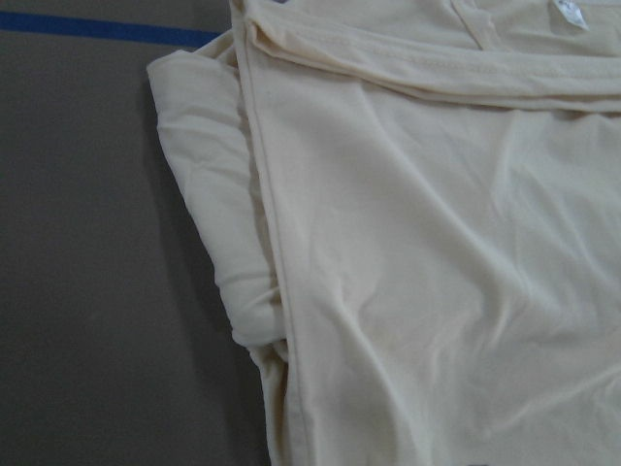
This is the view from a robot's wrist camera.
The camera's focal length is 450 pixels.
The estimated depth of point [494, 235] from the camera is 219 mm.
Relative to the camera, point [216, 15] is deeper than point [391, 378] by 42 mm.
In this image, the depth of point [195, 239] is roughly 196 mm.
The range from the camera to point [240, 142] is 194 mm.
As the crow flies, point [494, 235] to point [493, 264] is 15 mm.
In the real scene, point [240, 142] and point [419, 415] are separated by 138 mm, point to point.
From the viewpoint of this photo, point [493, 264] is 215 mm away.
